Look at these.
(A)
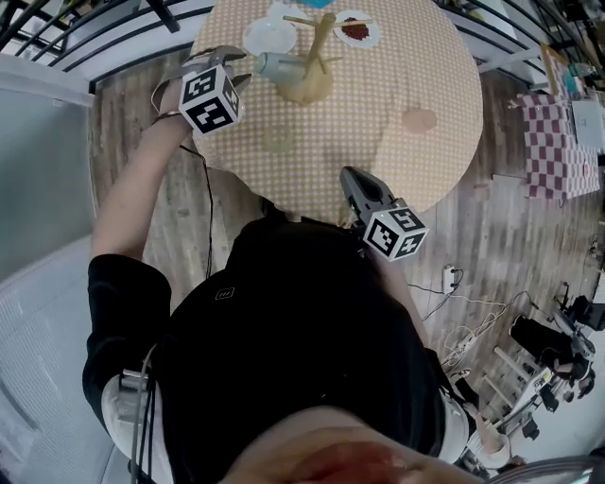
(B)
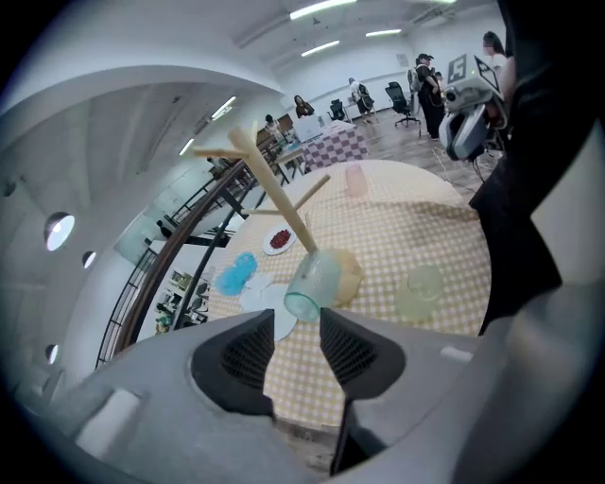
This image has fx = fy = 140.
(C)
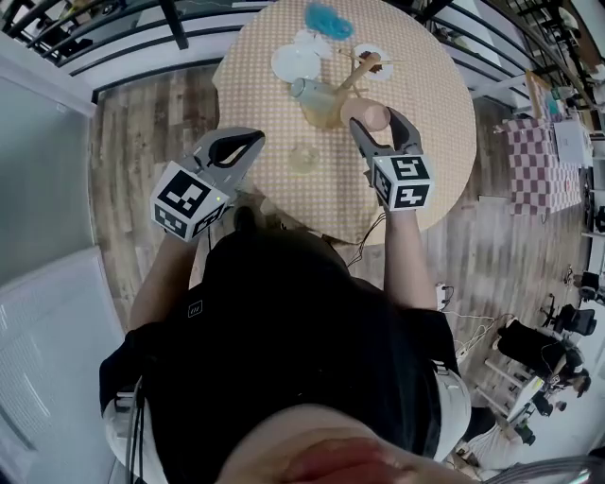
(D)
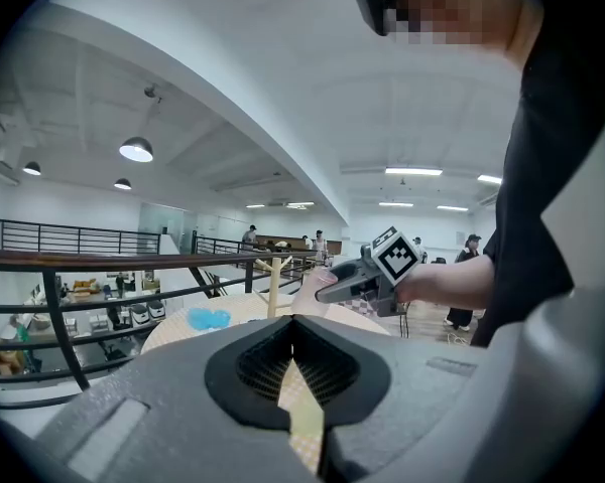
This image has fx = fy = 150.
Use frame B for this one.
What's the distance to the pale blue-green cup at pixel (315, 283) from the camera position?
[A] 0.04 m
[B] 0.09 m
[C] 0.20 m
C
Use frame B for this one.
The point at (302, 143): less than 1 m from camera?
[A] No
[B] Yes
A
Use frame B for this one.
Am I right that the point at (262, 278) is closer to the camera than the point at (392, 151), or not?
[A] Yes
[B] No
A
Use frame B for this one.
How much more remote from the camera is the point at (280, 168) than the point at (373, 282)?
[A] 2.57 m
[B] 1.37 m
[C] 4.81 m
B
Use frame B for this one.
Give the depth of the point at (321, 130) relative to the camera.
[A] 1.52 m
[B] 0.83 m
A
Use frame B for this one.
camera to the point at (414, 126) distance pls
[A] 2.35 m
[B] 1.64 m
A
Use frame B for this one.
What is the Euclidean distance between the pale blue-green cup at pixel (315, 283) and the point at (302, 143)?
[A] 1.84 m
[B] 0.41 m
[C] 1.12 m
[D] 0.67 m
A
